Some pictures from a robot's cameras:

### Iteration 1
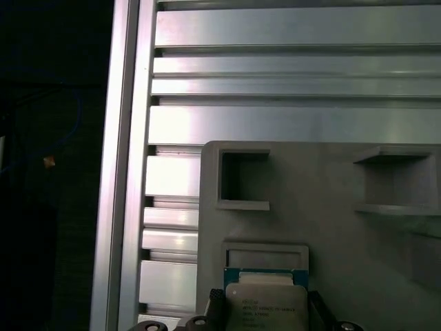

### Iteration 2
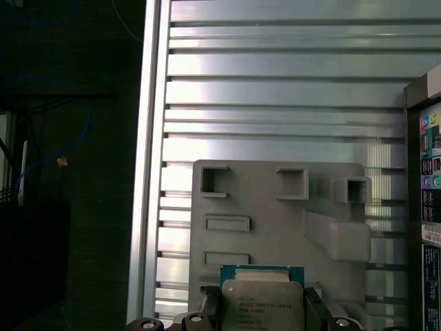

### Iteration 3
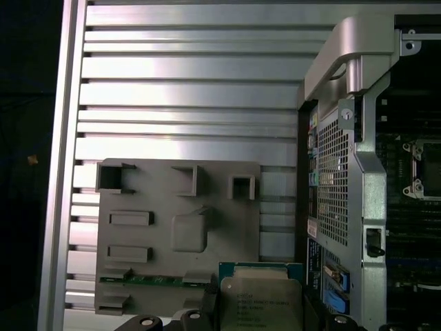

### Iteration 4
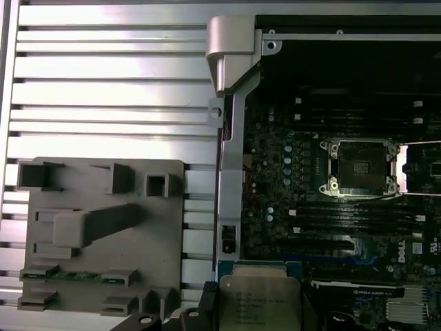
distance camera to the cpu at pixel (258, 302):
13.1 centimeters
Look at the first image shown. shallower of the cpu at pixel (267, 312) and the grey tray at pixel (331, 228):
the cpu
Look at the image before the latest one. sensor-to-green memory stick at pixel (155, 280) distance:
34.3 centimeters
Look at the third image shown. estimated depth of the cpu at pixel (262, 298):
12.1 centimeters
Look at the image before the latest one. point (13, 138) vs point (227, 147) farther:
point (13, 138)
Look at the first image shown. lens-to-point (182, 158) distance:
20.7 centimeters
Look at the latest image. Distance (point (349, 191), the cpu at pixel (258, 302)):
24.6 centimeters
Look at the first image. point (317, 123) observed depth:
19.9 centimeters
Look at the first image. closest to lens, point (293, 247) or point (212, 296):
point (212, 296)
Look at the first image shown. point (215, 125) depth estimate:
20.7 centimeters
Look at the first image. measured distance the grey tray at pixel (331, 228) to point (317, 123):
7.5 centimeters
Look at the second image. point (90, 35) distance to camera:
128.5 centimeters
